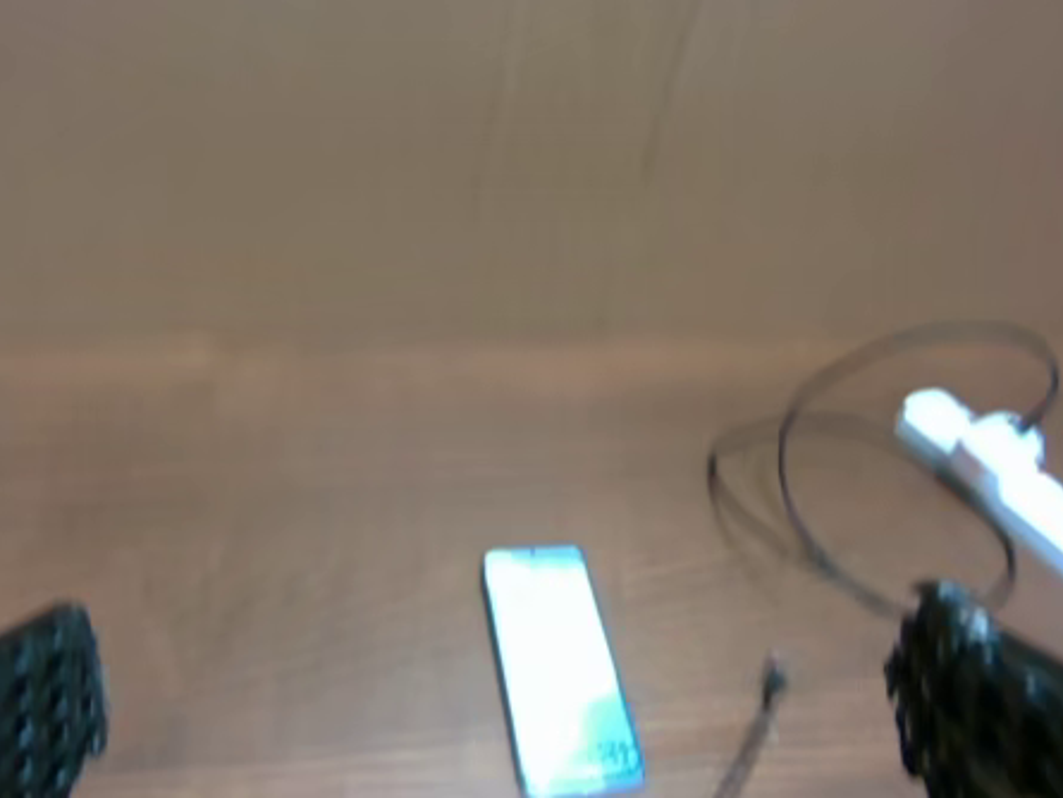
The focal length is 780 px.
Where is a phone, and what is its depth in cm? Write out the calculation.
Pixel: (564, 706)
Opposite edges: (502, 681), (610, 659)
Size in the image = sqrt((610 - 502)**2 + (681 - 659)**2) = 110 px
True size ~ 7.2 cm
Depth = focal length * true size / size in the image = 780 * 7.2 / 110 = 51.1 cm
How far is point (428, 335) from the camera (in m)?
0.731
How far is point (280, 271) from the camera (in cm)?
65.3
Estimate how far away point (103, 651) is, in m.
0.472
